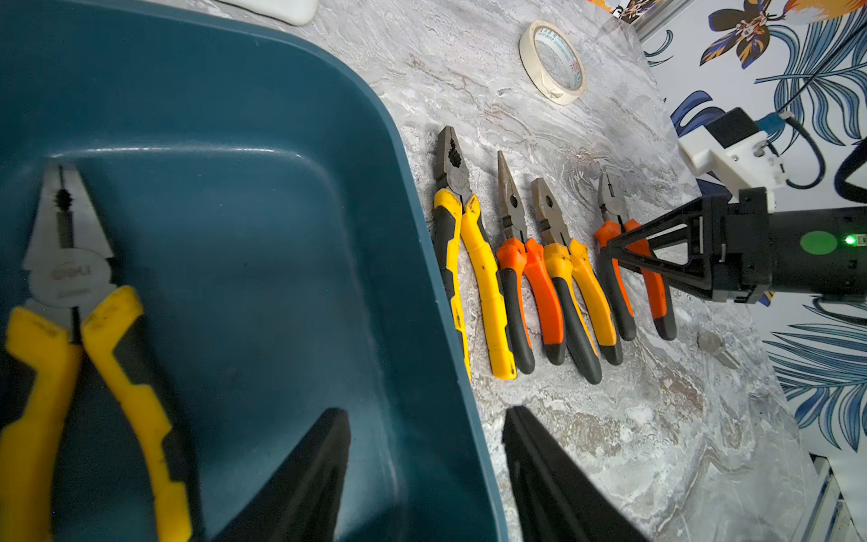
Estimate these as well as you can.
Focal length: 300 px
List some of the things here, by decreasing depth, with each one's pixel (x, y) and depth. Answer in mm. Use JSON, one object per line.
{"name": "masking tape roll", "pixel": [545, 33], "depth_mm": 361}
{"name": "yellow black pliers", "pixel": [566, 259], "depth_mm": 248}
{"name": "yellow black pliers", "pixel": [457, 212], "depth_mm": 211}
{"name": "blue plastic bin", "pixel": [258, 200], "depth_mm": 161}

